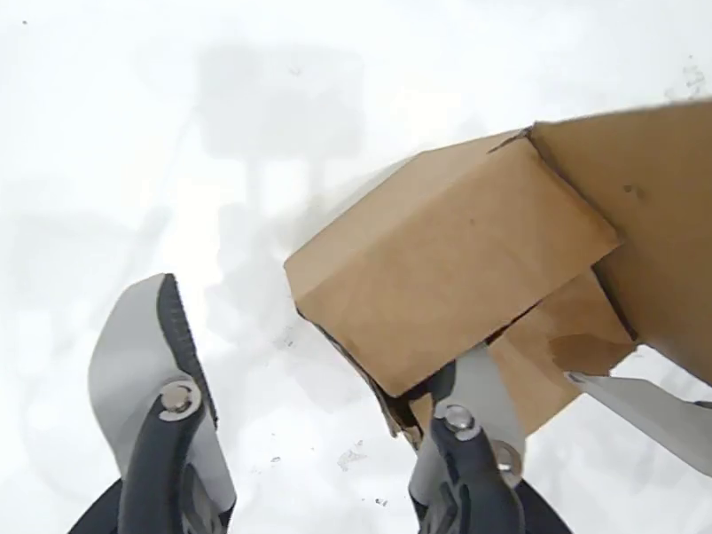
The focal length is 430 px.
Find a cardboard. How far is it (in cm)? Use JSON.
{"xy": [473, 232], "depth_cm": 10.5}
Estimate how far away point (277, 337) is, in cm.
20.2
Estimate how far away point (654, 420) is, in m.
0.104
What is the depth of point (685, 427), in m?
0.101
